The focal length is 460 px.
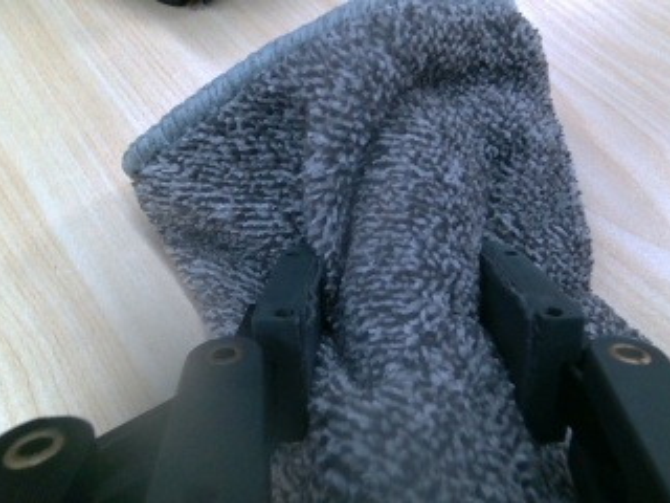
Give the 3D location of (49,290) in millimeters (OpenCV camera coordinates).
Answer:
(-72, 10, 118)

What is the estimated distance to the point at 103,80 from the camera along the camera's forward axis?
0.489 ft

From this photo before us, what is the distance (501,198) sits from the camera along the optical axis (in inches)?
4.16

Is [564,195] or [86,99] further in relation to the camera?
[86,99]

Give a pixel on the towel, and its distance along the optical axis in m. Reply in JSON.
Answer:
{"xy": [386, 137], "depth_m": 0.094}

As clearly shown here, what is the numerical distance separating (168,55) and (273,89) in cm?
7.9

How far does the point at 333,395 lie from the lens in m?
0.073

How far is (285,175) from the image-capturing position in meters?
0.098

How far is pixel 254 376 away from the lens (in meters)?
0.063

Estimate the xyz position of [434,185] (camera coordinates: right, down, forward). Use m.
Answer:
(0.020, -0.013, 0.090)

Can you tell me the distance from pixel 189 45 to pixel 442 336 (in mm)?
134

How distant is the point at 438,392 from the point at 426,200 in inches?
1.45

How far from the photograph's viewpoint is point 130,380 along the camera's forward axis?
0.108 meters

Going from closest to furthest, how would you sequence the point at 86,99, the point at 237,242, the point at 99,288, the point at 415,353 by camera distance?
1. the point at 415,353
2. the point at 237,242
3. the point at 99,288
4. the point at 86,99

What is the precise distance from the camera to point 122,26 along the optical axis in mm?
160

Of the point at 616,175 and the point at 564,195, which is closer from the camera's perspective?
the point at 564,195

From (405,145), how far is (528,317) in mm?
42

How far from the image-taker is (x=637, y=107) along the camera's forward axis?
147 millimetres
